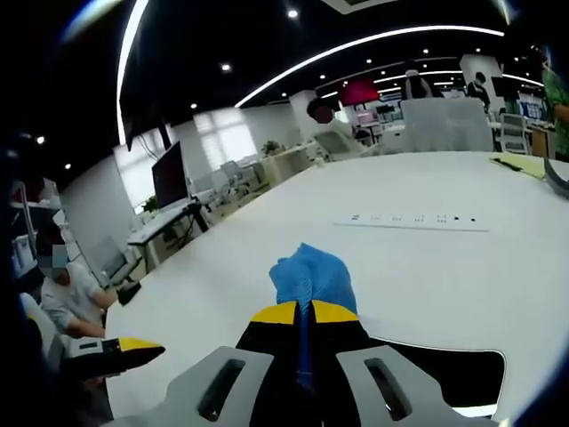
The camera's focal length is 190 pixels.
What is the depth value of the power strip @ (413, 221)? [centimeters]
I'd estimate 27.6 centimeters.
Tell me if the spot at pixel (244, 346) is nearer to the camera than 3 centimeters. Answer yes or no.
no
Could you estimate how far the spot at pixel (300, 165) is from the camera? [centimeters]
Estimated at 386.2 centimeters.
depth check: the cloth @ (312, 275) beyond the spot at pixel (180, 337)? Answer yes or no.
no
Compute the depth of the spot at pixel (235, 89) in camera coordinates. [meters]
3.729 meters from the camera.
